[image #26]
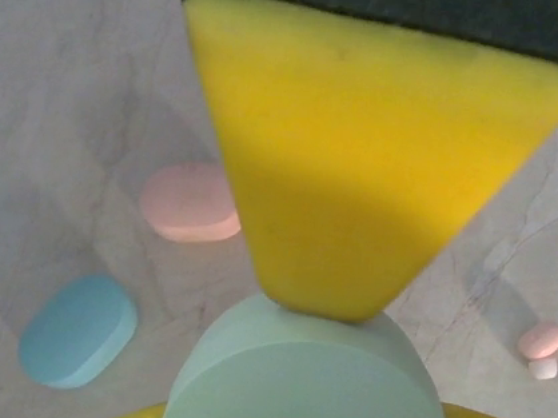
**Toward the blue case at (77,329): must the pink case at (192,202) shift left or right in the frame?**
left

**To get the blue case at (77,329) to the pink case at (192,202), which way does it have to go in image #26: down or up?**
up

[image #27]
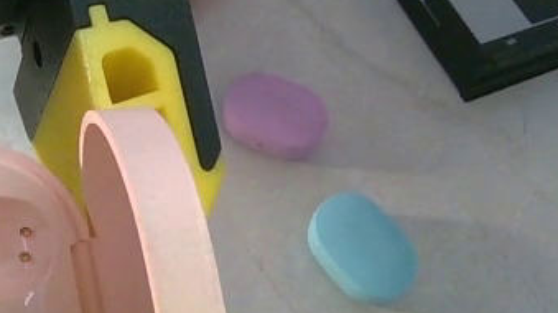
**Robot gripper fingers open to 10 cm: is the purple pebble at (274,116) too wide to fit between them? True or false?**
false

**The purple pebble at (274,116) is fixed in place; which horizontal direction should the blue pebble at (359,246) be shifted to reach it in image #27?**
left

